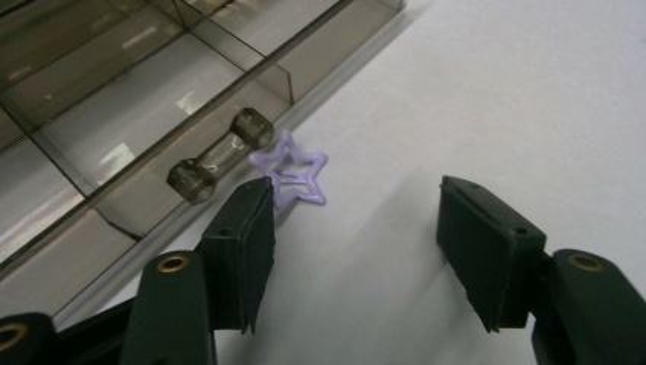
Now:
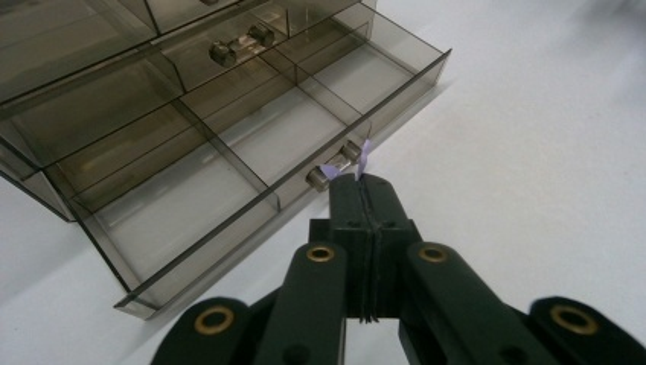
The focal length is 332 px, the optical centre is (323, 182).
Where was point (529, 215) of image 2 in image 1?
[559, 208]
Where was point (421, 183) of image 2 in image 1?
[380, 168]
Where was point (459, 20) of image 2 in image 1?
out of view
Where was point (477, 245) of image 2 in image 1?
hidden
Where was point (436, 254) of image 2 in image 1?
on the gripper
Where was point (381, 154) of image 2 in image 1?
[317, 127]
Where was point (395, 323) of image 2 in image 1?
out of view
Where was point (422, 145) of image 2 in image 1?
[383, 105]
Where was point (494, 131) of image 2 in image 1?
[495, 74]
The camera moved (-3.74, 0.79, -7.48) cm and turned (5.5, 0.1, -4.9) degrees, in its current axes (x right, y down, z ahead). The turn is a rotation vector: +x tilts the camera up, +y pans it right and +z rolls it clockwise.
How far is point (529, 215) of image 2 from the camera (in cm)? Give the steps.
In image 1: (559, 208)
Lens distortion: small
Without the rotation = (559, 208) rotated by (-5.5, -0.1, 4.9) degrees = (557, 261)
Disparity in y = 261 − 215 = 46 px
Pixels from centre = 261 − 182 = 79 px
Depth = (focal length × move down − pixels from centre × move ahead) ÷ disparity = (332 × 0.79 − 79 × (-7.48)) ÷ 46 = (262.28 − (-590.92)) ÷ 46 = 853.2 ÷ 46 = 18.5 cm
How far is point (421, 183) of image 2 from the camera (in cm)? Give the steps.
In image 1: (380, 168)
Lens distortion: small
Without the rotation = (380, 168) rotated by (-5.5, -0.1, 4.9) degrees = (379, 205)
Disparity in x = 379 − 421 = -42 px
Pixels from centre = 379 − 323 = 56 px
Depth = (focal length × move right − pixels from centre × move ahead) ÷ disparity = (332 × (-3.74) − 56 × (-7.48)) ÷ (-42) = (-1241.68 − (-418.88)) ÷ (-42) = -822.8 ÷ (-42) = 19.6 cm
